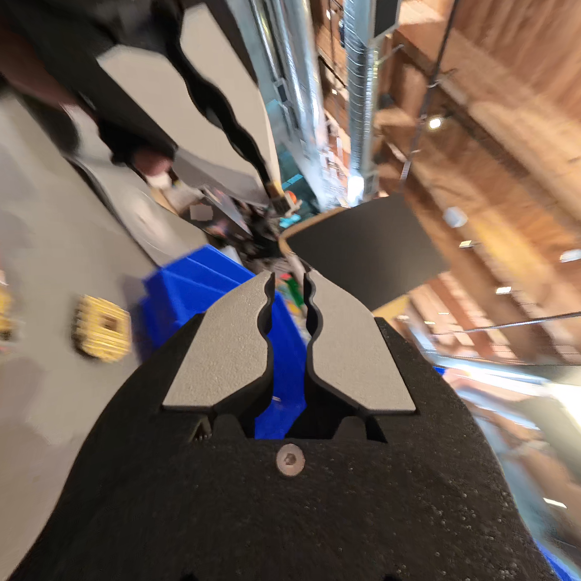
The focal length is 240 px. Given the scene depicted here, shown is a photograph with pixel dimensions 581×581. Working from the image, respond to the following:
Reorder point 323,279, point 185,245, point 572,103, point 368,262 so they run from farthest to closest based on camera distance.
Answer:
1. point 572,103
2. point 368,262
3. point 185,245
4. point 323,279

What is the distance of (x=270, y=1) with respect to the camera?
418.7cm

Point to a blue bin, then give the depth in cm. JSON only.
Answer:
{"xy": [195, 292], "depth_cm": 32.3}

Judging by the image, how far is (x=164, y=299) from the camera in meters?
0.25

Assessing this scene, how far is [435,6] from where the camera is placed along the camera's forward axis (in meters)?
2.50

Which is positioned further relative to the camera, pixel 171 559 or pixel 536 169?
pixel 536 169

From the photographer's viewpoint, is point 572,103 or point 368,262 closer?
point 368,262

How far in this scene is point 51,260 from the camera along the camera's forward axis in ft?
0.67

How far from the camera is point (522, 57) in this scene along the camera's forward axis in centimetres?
206.3

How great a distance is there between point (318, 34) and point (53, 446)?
247.94 inches

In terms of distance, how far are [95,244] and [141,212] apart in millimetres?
124

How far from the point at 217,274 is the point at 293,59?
616.5 centimetres

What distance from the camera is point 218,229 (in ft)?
2.06

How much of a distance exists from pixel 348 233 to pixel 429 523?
0.68 meters

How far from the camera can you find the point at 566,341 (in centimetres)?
266.4

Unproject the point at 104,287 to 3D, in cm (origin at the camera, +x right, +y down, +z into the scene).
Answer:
(-18.3, -0.3, 24.0)

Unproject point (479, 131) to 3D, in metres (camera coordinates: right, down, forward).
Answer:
(2.149, -1.811, 2.776)

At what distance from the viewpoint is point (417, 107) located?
11.228ft
